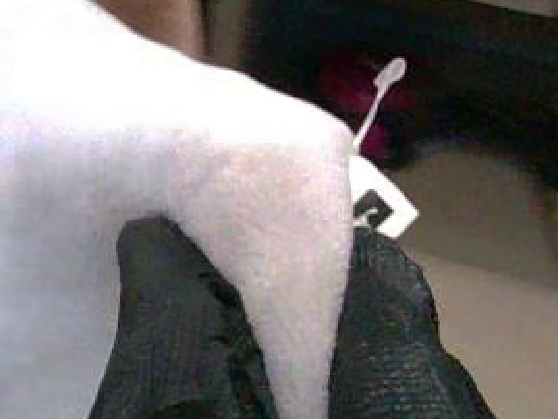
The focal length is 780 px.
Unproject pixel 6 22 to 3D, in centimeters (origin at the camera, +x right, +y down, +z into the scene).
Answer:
(-4.7, -3.2, 13.1)

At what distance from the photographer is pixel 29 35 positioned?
0.408ft

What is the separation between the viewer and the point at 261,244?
0.232 feet

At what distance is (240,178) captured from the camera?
0.242 ft

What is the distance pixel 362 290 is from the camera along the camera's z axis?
7.0 centimetres

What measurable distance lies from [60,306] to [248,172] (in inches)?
1.98

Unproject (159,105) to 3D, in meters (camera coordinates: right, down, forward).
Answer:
(-0.014, -0.012, 0.087)

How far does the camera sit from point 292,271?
0.069m

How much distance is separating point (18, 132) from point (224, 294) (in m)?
0.058

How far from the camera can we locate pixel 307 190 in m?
0.073

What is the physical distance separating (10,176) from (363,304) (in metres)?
0.066

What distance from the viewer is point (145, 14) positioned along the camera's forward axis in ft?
1.833

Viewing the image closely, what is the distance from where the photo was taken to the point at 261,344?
66 millimetres

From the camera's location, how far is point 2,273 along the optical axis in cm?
11.7

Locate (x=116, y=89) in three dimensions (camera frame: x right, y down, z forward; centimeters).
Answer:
(-2.0, -1.5, 9.6)

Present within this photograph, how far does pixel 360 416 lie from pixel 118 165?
0.044 meters
